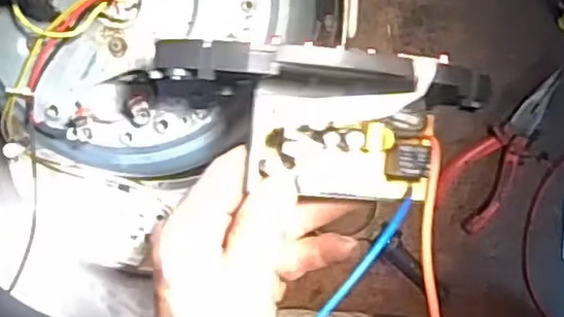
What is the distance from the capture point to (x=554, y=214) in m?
0.553

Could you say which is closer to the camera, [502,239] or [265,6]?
[265,6]

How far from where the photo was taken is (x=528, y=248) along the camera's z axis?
0.559 m

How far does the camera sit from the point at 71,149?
40.0cm

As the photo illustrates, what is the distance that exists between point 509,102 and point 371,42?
121 mm

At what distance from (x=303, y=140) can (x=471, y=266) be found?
0.304 metres

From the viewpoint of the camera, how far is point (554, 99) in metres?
0.540

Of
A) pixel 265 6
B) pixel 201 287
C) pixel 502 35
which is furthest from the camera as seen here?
pixel 502 35

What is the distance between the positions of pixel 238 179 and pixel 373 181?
6.5 cm

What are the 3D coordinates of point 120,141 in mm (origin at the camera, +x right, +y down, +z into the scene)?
(-93, -10, 387)

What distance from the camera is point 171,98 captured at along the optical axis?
0.386 metres

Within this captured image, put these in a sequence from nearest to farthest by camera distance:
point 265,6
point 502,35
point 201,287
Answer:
point 201,287, point 265,6, point 502,35

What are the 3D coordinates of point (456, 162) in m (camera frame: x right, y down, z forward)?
(0.138, 0.003, 0.538)

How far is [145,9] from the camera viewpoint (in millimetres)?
374

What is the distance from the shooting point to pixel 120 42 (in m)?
0.380

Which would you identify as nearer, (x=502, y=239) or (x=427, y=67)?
(x=427, y=67)

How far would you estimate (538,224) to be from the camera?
0.556 metres

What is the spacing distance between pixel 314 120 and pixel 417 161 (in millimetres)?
51

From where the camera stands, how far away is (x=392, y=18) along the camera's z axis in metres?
0.546

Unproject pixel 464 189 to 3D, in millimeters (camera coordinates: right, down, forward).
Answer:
(149, 25, 557)

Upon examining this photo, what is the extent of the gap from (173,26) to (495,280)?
13.73 inches

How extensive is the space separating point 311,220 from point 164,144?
0.349 ft

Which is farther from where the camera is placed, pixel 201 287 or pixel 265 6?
pixel 265 6
